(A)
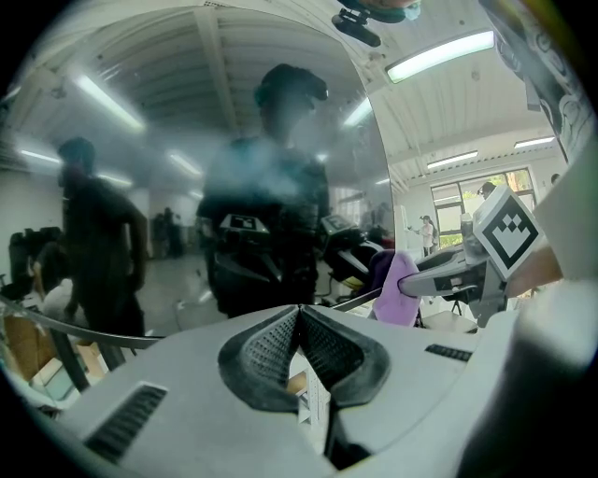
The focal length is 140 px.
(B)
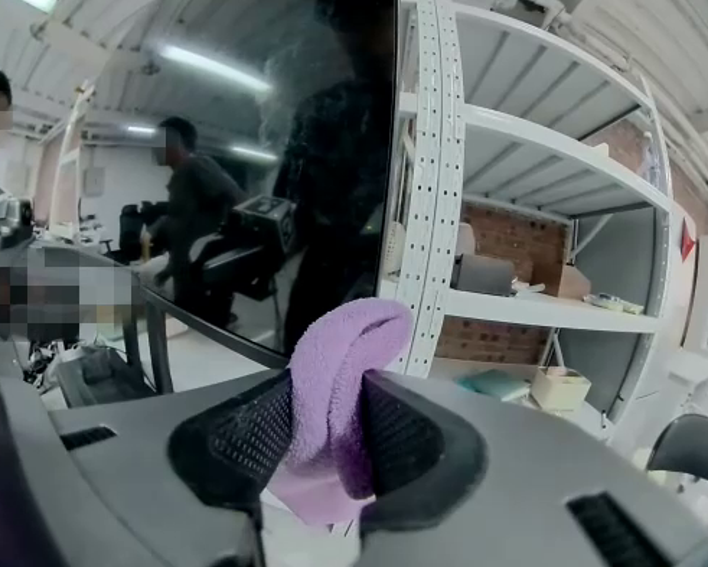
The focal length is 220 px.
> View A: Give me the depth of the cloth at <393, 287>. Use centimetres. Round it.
17cm
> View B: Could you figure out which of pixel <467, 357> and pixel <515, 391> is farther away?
pixel <467, 357>
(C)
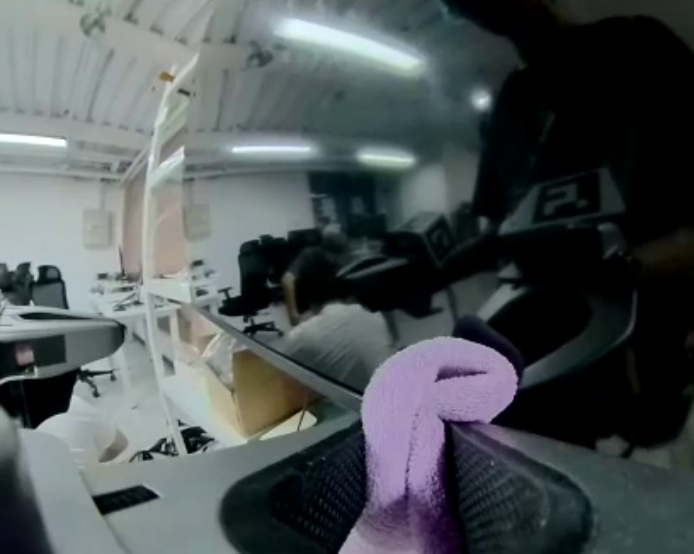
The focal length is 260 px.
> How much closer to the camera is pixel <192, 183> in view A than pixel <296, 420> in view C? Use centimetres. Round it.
64cm
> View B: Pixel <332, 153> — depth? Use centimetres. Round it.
10cm
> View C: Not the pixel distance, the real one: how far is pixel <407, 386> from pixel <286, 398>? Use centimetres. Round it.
79cm
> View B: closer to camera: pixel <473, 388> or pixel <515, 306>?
pixel <515, 306>
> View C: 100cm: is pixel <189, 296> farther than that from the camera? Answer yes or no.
no
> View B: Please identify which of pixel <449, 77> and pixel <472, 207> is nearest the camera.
pixel <449, 77>
